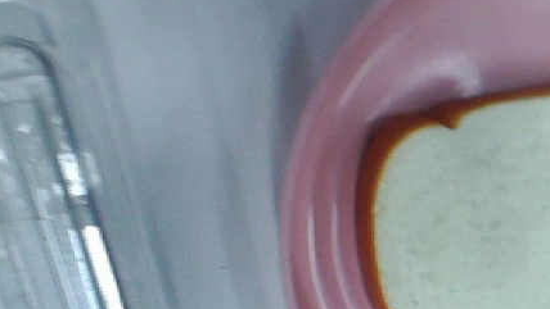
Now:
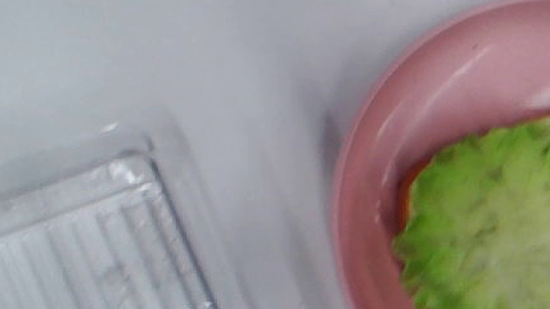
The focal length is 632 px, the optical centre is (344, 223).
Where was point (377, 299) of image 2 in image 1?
[319, 277]
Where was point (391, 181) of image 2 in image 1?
[362, 136]
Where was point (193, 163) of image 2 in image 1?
[107, 62]
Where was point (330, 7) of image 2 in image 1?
out of view
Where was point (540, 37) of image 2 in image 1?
out of view
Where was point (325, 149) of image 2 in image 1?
[287, 77]
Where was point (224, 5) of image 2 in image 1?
out of view
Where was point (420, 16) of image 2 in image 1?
out of view
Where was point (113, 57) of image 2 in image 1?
out of view
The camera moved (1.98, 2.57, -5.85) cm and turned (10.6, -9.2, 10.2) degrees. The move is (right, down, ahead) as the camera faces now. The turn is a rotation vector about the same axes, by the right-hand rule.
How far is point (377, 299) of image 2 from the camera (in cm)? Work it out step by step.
Match in image 1: (319, 277)
Lens distortion: small
With the camera's turn undone = (319, 277) rotated by (-10.6, 9.2, -10.2) degrees = (443, 393)
Parallax in y = 393 - 299 = 94 px
Pixels from centre = 393 - 223 = 170 px
Depth = (focal length × move down - pixels from centre × move ahead) / parallax = (632 × 2.57 - 170 × (-5.85)) / 94 = (1624.24 - (-994.5)) / 94 = 2618.74 / 94 = 27.9 cm
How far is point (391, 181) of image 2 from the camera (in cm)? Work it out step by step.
Match in image 1: (362, 136)
Lens distortion: small
With the camera's turn undone = (362, 136) rotated by (-10.6, 9.2, -10.2) degrees = (459, 242)
Parallax in x = 459 - 391 = 68 px
Pixels from centre = 459 - 344 = 115 px
Depth = (focal length × move right - pixels from centre × move ahead) / parallax = (632 × 1.98 - 115 × (-5.85)) / 68 = (1251.36 - (-672.75)) / 68 = 1924.11 / 68 = 28.3 cm
